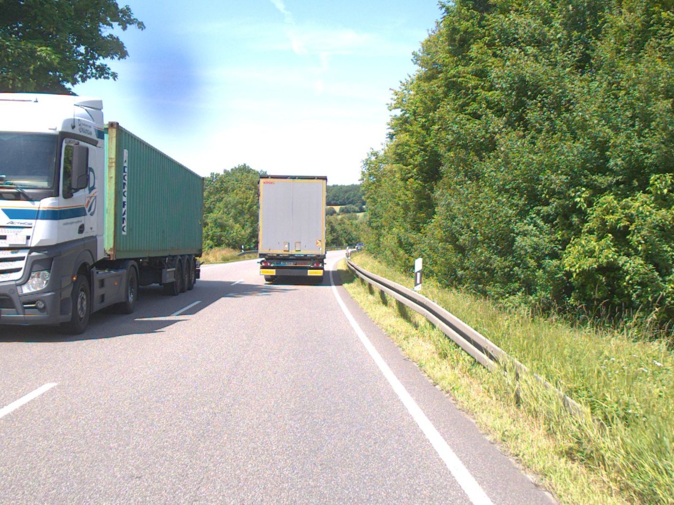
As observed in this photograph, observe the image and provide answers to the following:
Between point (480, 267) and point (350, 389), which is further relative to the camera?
point (480, 267)

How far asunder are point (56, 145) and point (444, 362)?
7.38m

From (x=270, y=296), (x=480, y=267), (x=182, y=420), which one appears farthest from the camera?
(x=270, y=296)

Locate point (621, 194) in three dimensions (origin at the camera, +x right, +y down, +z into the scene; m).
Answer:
(4.59, -0.89, 12.47)

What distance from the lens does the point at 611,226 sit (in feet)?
39.8

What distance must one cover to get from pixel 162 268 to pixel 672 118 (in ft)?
48.4

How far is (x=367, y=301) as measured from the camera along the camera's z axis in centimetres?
1981

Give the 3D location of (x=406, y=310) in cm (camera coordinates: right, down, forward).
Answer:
(145, 115, 1600)

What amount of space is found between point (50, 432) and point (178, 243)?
1598 cm

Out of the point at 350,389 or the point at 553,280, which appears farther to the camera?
the point at 553,280

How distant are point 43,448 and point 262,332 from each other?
7745 mm

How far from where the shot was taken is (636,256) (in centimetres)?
1190

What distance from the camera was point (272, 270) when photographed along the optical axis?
91.1 feet

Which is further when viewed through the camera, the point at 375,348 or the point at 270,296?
the point at 270,296

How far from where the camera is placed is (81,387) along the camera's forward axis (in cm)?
801

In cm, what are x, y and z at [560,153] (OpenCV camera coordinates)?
(407, -171, 1400)

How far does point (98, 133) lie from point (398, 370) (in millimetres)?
7270

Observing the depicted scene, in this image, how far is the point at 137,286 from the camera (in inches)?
655

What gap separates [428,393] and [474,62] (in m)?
12.7

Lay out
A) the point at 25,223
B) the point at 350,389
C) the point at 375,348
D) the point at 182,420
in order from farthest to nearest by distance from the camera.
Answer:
1. the point at 25,223
2. the point at 375,348
3. the point at 350,389
4. the point at 182,420

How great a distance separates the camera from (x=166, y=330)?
43.8 ft

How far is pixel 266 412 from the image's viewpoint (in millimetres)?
6999

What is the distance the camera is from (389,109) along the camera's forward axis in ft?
119
